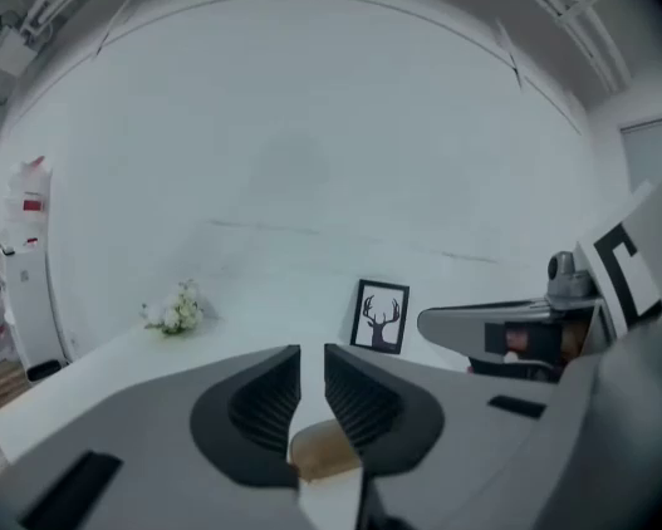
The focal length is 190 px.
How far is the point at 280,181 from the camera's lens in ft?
1.59

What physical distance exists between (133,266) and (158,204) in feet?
0.81

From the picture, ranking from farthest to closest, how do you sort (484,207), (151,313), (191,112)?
(484,207), (191,112), (151,313)

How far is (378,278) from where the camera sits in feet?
1.84

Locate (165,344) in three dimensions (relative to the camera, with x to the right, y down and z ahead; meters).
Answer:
(-0.396, 0.202, 0.343)

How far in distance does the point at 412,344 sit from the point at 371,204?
46.9cm

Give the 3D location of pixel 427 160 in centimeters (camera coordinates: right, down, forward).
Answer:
(31.0, -32.4, 51.9)

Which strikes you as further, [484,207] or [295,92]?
[484,207]

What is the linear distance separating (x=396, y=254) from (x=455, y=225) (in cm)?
23.4

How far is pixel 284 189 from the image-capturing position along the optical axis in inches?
19.32

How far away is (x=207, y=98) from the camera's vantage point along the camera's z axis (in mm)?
403

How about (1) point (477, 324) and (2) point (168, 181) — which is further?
(2) point (168, 181)

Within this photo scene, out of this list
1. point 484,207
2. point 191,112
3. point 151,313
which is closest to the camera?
point 151,313

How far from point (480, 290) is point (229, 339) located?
0.84 meters

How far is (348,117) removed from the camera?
0.47 m

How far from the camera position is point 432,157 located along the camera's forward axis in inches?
20.43

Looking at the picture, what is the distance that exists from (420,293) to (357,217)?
311 mm

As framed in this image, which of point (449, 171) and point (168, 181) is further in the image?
point (449, 171)

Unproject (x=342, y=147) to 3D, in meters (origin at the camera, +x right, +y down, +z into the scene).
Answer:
(0.038, -0.336, 0.488)

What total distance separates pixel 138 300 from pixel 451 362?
111.3 centimetres

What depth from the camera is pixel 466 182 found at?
1.785 ft

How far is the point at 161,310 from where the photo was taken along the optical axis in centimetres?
35.4

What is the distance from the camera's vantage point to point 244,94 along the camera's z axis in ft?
1.38
